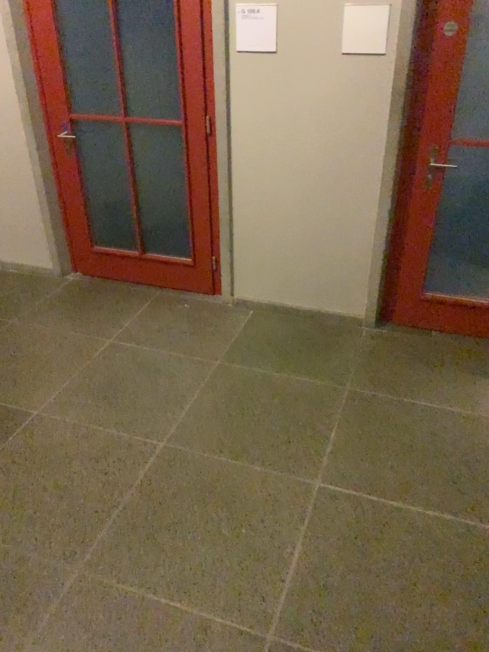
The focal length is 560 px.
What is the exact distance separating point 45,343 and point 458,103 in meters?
2.58

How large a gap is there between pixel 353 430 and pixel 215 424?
65cm

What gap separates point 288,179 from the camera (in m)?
3.13

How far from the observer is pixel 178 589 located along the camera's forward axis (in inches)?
76.9

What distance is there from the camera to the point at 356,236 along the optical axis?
3.18 meters

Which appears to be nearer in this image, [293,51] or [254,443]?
[254,443]

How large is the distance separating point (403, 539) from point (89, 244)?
2952mm

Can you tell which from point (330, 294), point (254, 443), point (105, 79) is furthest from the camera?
point (105, 79)

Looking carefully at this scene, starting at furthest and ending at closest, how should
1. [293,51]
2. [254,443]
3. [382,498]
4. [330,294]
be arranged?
[330,294]
[293,51]
[254,443]
[382,498]

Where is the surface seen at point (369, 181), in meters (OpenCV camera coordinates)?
(0.67, -0.78, 2.99)

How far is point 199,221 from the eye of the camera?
3.47 metres

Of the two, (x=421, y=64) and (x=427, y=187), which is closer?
(x=421, y=64)

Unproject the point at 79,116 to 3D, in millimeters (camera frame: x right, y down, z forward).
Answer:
(-1073, -1361, 3591)

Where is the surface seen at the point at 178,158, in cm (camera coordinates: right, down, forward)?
(-39, -100, 331)

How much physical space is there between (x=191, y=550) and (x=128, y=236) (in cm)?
238

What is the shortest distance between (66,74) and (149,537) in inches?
120

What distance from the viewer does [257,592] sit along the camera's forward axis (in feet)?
6.36

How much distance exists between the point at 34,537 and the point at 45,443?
52 centimetres

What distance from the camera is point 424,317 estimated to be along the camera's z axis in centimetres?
331

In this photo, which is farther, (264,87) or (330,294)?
(330,294)

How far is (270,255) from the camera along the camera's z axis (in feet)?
11.2

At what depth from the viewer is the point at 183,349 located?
321 cm

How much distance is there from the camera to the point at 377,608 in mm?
1883
